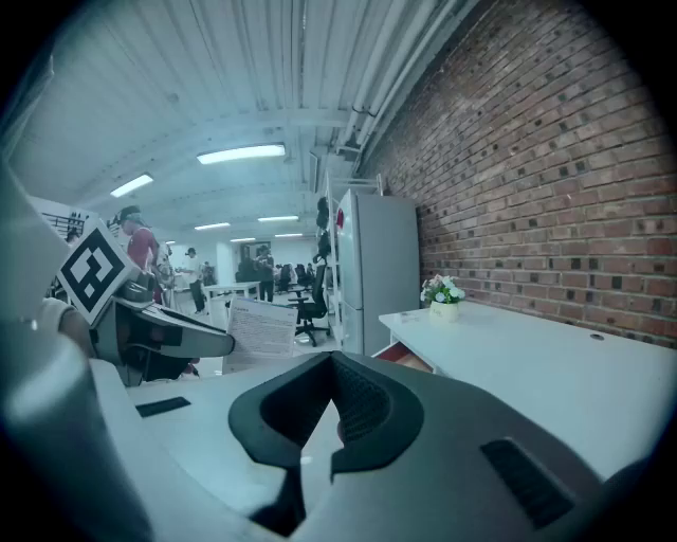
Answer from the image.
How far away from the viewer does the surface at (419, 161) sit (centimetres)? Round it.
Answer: Around 106 centimetres.
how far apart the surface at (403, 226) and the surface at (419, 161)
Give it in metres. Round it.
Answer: ~0.58 metres
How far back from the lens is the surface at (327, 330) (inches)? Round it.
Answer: 87 inches or so.
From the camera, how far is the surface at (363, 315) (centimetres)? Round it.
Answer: Somewhere near 109 centimetres.
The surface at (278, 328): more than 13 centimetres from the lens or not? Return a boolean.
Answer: True
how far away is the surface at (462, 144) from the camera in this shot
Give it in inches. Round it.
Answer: Looks like 26 inches.
